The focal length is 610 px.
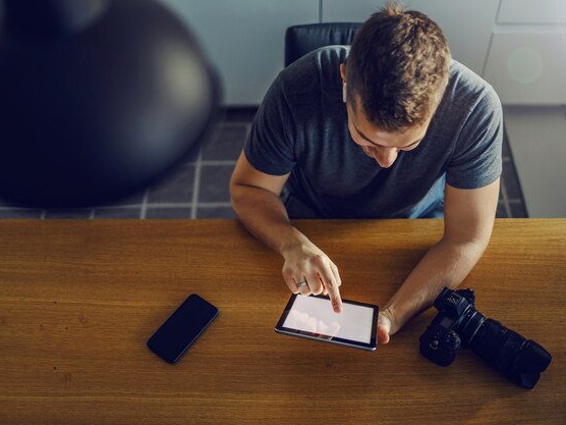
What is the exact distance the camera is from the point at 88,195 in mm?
456

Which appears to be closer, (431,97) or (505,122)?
(431,97)

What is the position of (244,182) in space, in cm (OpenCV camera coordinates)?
(-8, -7, 134)

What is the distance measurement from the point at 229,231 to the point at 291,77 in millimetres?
346

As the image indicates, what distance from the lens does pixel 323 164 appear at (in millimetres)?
1311

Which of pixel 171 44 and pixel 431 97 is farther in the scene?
pixel 431 97

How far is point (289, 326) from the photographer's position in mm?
1111

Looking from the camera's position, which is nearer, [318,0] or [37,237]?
[37,237]

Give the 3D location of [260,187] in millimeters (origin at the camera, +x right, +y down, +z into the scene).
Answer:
(-50, -56, 1340)

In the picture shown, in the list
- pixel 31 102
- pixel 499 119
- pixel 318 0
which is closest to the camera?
pixel 31 102

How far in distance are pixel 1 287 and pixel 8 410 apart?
26 cm

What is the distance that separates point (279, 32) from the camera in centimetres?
209

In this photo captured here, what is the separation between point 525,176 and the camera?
224 cm

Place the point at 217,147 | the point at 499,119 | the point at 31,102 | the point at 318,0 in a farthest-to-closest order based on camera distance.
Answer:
the point at 217,147 → the point at 318,0 → the point at 499,119 → the point at 31,102

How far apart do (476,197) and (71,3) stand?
3.15 feet

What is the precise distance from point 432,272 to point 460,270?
6 centimetres

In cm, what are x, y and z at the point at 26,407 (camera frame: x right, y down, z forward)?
(-46, 35, 108)

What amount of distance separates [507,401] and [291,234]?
0.50 meters

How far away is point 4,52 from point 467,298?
0.90 m

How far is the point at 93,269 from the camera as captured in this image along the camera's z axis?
4.10 feet

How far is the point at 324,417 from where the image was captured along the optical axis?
106cm

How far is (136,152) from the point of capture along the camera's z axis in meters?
0.45

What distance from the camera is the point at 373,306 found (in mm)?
1127
